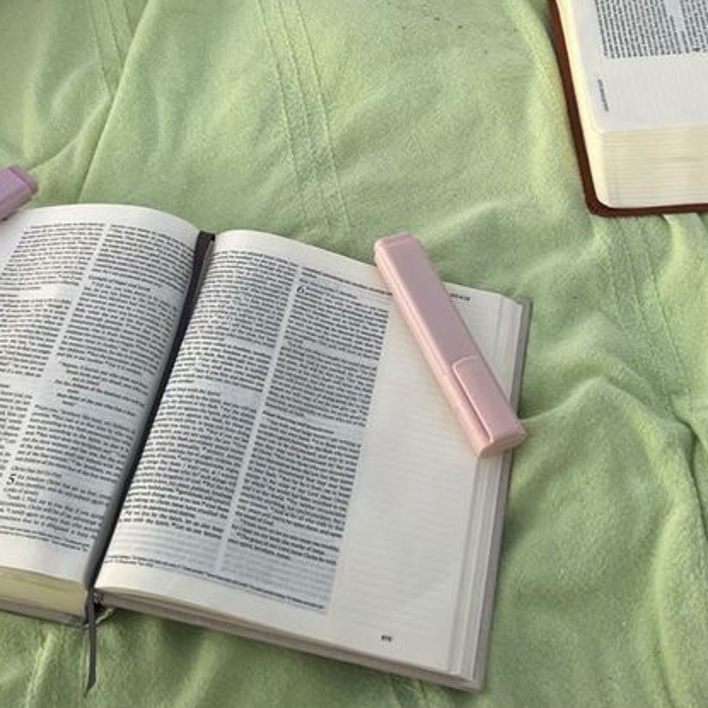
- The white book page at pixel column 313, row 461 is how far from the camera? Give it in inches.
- roughly 37in
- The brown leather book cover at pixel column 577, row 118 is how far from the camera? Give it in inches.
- roughly 43in
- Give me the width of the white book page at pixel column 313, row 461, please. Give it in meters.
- roughly 0.19m
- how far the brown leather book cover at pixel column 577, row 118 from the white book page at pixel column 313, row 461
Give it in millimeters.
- roughly 271mm
